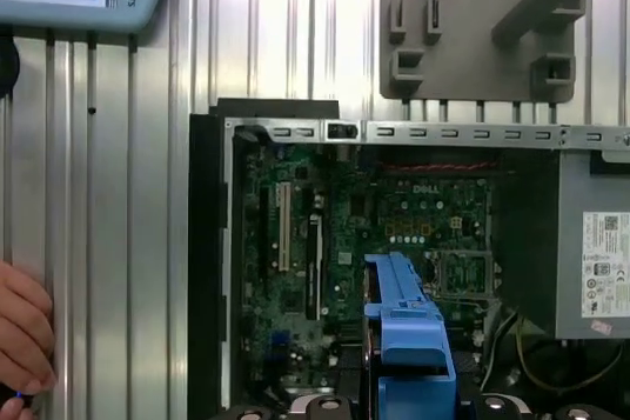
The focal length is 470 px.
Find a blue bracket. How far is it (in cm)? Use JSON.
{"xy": [419, 394], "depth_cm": 12.7}
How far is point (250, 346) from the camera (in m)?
0.460
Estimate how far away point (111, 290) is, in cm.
47.1
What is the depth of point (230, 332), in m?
0.316
